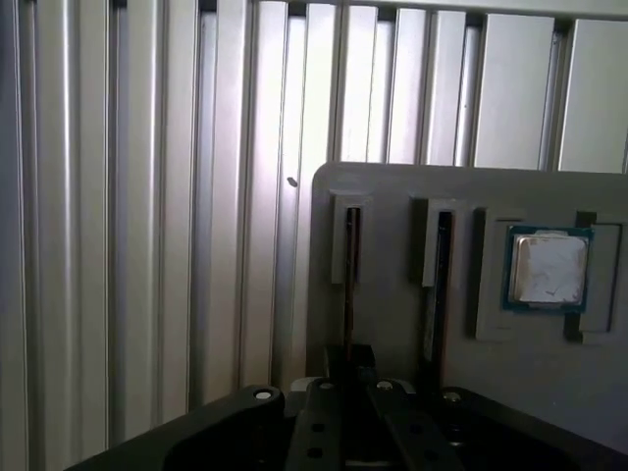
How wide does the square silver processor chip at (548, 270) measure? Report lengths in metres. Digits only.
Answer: 0.033
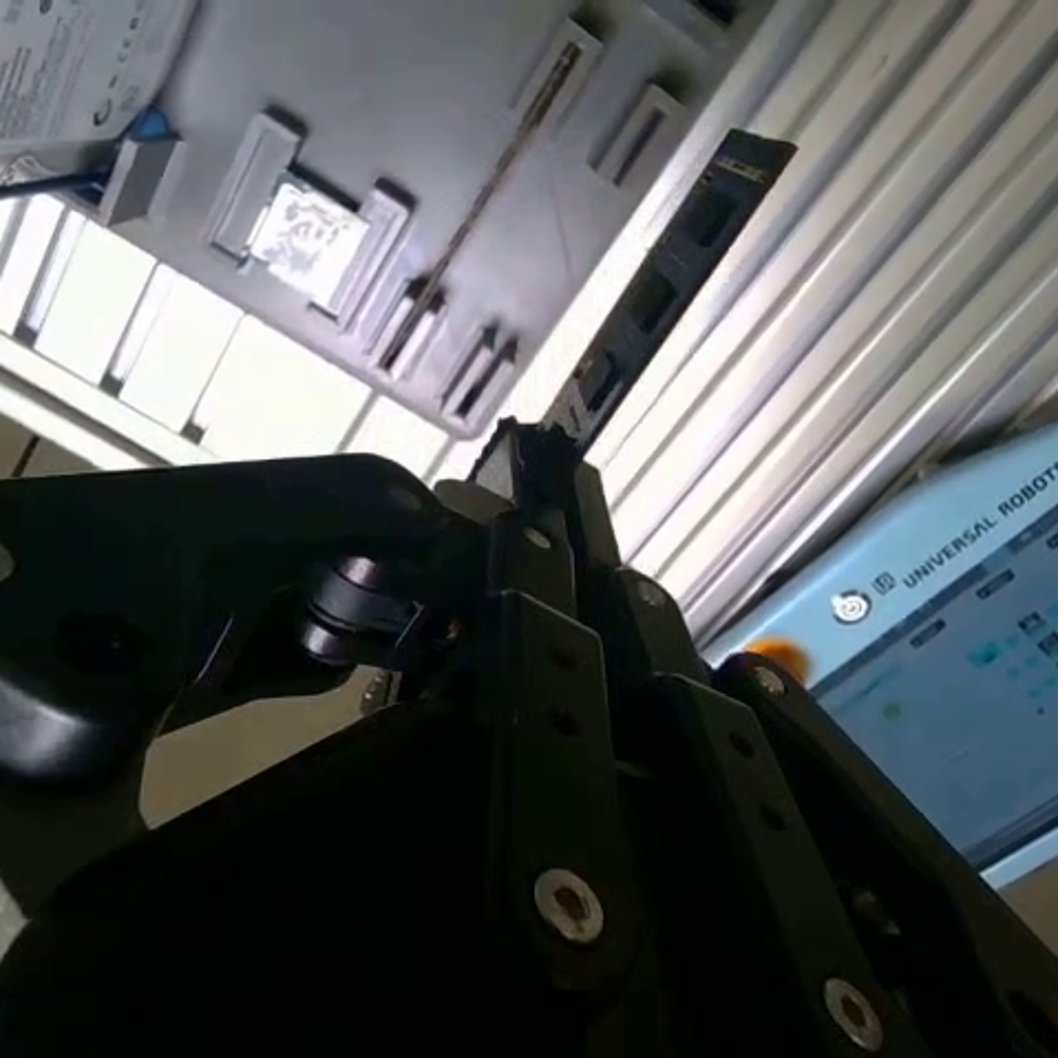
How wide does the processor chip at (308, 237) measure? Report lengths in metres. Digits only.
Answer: 0.037
